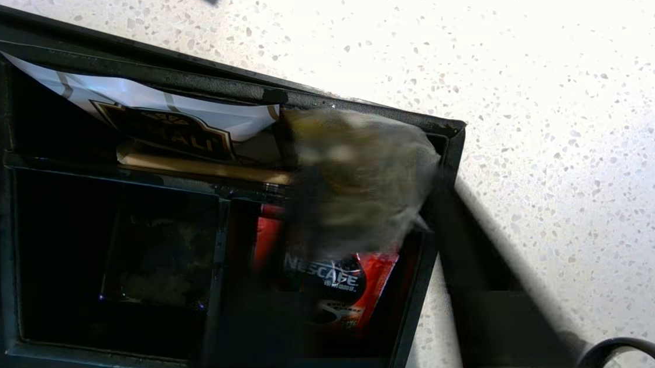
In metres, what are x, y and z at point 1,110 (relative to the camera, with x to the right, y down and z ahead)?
(-0.112, -0.025, 0.135)

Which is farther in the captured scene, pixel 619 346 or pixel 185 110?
pixel 619 346

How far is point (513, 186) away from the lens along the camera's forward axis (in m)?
0.23

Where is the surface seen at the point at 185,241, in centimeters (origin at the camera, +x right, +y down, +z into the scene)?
(-7.8, 3.2, 21.0)

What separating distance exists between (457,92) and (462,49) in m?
0.03

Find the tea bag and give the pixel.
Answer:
[358,181]

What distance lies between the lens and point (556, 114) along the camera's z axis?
0.23 metres

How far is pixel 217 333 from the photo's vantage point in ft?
0.51

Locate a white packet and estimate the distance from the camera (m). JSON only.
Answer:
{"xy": [160, 111], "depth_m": 0.139}

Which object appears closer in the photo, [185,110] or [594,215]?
[185,110]

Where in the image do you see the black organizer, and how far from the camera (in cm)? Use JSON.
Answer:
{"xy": [218, 254], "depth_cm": 14.6}

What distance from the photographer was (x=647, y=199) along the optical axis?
9.07 inches

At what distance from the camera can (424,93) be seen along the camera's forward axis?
22.6cm

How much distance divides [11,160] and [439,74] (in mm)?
207

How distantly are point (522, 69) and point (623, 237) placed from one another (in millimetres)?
124

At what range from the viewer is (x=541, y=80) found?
228 millimetres

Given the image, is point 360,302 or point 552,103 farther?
point 552,103

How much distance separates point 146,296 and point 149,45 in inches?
5.36

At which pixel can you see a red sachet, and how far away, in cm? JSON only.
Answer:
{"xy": [341, 283], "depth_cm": 17.6}

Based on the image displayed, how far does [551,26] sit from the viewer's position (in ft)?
0.75

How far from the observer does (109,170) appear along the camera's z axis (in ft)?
0.46
